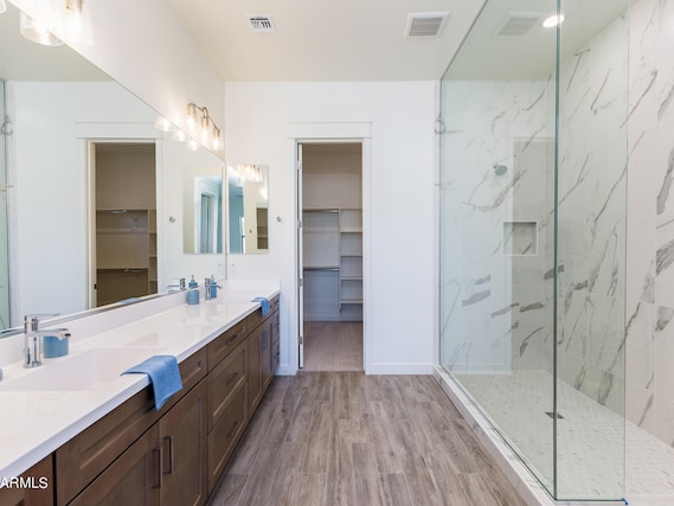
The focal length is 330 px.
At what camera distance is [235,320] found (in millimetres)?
1878

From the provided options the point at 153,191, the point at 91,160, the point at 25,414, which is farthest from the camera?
the point at 153,191

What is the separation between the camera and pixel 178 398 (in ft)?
4.14

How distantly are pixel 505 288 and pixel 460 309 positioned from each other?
621mm

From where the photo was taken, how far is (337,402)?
2.66m

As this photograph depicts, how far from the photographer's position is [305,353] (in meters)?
3.88

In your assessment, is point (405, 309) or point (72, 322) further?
point (405, 309)

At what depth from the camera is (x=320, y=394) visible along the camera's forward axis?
2811 mm

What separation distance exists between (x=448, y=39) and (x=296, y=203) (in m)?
1.91

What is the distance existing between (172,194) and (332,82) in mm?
1960

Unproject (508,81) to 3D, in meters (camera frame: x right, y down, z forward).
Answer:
(1.21, -1.20, 2.27)

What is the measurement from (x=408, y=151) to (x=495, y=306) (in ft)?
5.59

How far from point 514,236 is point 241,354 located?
1.99 meters

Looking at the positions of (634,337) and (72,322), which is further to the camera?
(634,337)

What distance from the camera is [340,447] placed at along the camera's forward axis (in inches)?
81.0

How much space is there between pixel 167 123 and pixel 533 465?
295cm

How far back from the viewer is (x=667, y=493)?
1.59 m

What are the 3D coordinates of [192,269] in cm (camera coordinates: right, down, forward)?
(-113, 13, 257)

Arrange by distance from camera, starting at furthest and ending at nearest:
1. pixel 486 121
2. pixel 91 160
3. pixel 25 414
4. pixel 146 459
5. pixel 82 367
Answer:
pixel 486 121, pixel 91 160, pixel 82 367, pixel 146 459, pixel 25 414

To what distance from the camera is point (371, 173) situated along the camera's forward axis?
325 centimetres

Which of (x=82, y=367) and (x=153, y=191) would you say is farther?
(x=153, y=191)

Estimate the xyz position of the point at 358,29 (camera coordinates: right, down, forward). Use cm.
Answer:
(16, -170, 247)

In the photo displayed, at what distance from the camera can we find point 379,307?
326cm
